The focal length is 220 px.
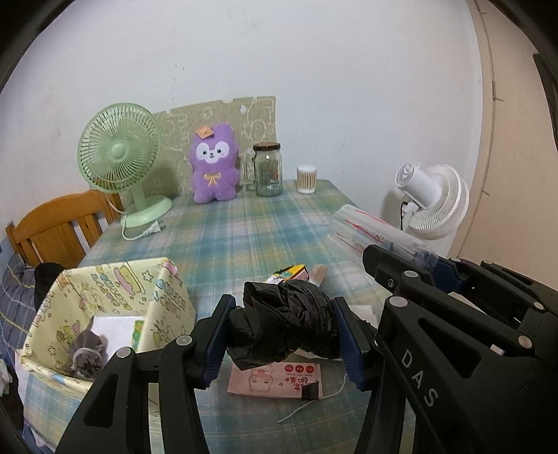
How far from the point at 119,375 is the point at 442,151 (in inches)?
44.53

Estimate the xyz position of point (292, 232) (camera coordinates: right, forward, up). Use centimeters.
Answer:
(2.2, 42.5, 2.4)

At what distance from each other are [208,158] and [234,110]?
173 mm

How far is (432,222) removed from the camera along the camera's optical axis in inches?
22.88

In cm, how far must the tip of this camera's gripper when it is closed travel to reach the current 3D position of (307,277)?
13.6

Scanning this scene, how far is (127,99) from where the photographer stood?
1.357 ft

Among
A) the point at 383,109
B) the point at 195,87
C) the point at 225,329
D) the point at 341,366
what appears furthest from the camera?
the point at 383,109

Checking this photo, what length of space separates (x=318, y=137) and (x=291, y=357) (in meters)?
0.628

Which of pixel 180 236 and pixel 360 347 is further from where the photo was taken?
pixel 180 236

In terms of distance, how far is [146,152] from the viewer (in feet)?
1.290

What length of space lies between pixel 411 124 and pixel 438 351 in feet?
2.944

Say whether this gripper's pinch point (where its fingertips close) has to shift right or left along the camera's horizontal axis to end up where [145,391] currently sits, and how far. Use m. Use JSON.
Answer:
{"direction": "left", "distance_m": 0.053}

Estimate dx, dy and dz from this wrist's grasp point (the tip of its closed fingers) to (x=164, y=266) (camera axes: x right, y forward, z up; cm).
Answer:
(-11.8, 6.5, 1.2)

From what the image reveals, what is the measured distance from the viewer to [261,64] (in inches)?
18.11

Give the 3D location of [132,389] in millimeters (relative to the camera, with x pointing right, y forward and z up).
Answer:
(-51, 47, -49)

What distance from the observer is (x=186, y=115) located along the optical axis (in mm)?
504

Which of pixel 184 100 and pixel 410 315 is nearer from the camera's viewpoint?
pixel 410 315

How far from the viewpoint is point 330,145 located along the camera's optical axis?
642 mm

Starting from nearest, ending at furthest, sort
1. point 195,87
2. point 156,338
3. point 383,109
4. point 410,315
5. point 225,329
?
point 410,315
point 225,329
point 156,338
point 195,87
point 383,109

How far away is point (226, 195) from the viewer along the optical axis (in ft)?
1.841

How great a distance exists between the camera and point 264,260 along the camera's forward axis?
1.162ft

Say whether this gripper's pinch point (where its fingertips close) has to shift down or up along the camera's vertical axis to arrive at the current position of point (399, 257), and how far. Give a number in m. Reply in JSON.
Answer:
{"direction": "up", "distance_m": 0.027}

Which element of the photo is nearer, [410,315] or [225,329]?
[410,315]

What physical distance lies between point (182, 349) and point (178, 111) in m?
0.658

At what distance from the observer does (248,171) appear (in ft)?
2.115

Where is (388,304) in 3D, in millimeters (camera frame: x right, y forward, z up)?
(38, 67, -21)

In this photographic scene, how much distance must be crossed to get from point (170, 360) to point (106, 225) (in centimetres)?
83.4
